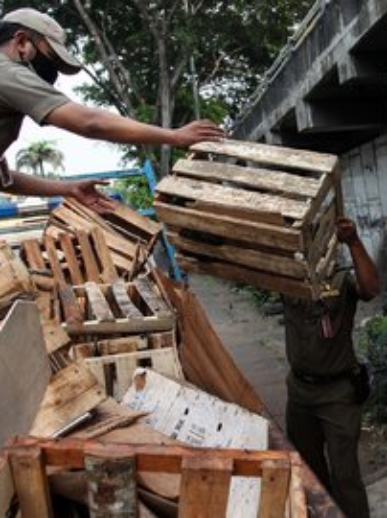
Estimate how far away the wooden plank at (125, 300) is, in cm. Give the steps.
Endpoints: (115, 282), (135, 319)
Actual size ≈ 24.9 cm
Size in the image = √((135 - 115)² + (319 - 282)²) = 42 px
Focal length ≈ 640 px
Depth = focal length · actual size / size in the image = 640 · 24.9 / 42 = 379.4 cm
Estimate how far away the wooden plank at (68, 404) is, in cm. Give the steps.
Endpoints: (30, 433), (100, 382)
Actual size ≈ 30.6 cm
Size in the image = √((100 - 30)² + (433 - 382)²) = 87 px
Depth = focal length · actual size / size in the image = 640 · 30.6 / 87 = 225.1 cm
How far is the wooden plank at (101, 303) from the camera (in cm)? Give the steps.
Endpoints: (87, 282), (106, 321)
Actual size ≈ 25.2 cm
Size in the image = √((106 - 87)² + (321 - 282)²) = 43 px
Depth = focal length · actual size / size in the image = 640 · 25.2 / 43 = 375.1 cm
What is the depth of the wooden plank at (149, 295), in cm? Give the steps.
Endpoints: (139, 277), (163, 317)
Actual size ≈ 28.9 cm
Size in the image = √((163 - 139)² + (317 - 277)²) = 47 px
Depth = focal length · actual size / size in the image = 640 · 28.9 / 47 = 393.5 cm
